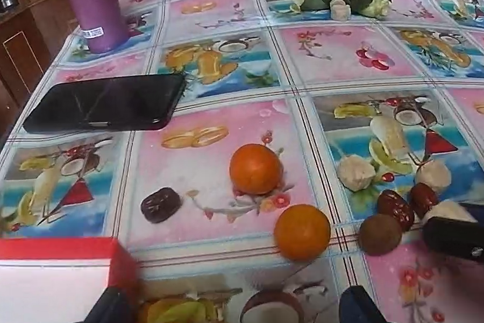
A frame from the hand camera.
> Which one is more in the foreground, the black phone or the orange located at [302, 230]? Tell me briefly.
That would be the orange.
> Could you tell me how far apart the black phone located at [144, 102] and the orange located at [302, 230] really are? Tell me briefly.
I'd say 19.7 cm.
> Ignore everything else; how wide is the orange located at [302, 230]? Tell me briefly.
That'd be about 3.1 cm.
